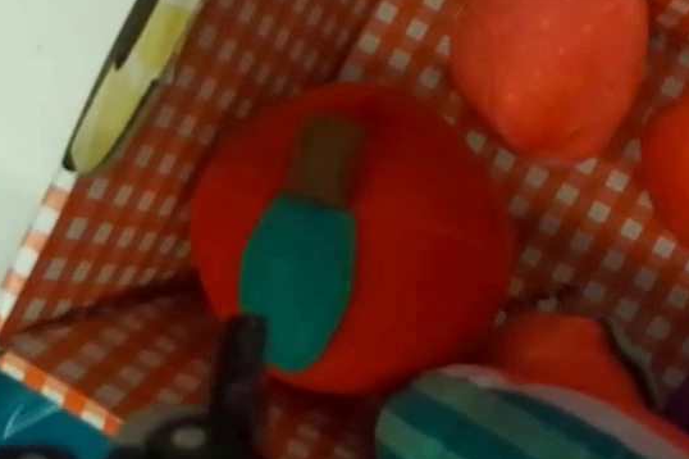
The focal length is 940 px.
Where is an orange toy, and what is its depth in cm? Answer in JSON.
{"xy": [550, 32], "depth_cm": 23.4}
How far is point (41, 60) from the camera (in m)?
0.312
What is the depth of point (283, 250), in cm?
20.8
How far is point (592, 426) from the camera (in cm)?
18.8
